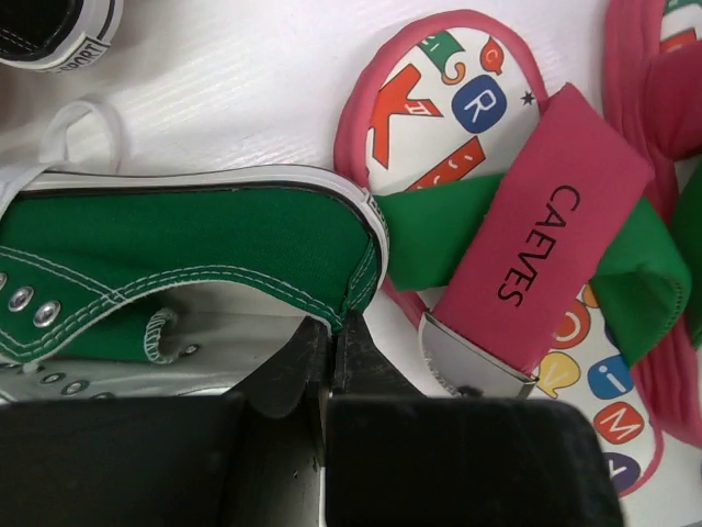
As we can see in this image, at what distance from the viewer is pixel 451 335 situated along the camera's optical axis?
17.3cm

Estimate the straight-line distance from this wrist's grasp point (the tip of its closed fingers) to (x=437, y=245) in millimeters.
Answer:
56

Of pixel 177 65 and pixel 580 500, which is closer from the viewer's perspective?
pixel 580 500

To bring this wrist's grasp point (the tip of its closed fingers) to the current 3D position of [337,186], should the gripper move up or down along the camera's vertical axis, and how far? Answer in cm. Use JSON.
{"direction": "up", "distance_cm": 4.7}

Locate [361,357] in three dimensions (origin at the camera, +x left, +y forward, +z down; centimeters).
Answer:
(-0.2, 9.6, 2.0)

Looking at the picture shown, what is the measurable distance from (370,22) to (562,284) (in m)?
0.152

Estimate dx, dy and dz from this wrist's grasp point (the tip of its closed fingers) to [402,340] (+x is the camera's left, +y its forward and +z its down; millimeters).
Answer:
(-33, 91, 24)

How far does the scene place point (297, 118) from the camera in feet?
0.709

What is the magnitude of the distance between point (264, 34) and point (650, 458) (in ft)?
0.941

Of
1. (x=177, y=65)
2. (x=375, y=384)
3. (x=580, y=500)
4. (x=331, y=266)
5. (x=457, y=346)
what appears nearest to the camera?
(x=580, y=500)

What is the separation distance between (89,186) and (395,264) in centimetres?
13.3

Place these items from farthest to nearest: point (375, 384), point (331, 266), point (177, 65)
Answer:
1. point (177, 65)
2. point (331, 266)
3. point (375, 384)

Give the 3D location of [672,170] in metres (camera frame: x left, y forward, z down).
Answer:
(-0.137, 0.182, -0.042)

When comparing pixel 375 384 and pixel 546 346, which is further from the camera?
pixel 546 346

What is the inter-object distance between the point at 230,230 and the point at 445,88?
0.109 m

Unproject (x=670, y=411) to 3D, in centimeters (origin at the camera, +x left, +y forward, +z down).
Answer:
(-16.2, 21.7, 7.2)

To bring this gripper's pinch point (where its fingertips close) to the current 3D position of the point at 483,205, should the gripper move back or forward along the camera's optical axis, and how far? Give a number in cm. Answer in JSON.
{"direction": "forward", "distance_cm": 2.2}

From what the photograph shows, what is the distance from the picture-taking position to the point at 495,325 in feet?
0.533

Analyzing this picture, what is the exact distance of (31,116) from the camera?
0.215m

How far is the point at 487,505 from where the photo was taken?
29mm

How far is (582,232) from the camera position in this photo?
0.149 meters

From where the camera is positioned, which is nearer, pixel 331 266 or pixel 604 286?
pixel 331 266

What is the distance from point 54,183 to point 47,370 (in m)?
0.077

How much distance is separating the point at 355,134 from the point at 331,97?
0.136 feet

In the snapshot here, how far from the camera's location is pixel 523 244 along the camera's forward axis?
153 millimetres

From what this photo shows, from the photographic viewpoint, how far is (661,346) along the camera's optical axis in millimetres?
206

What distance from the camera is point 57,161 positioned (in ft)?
0.709
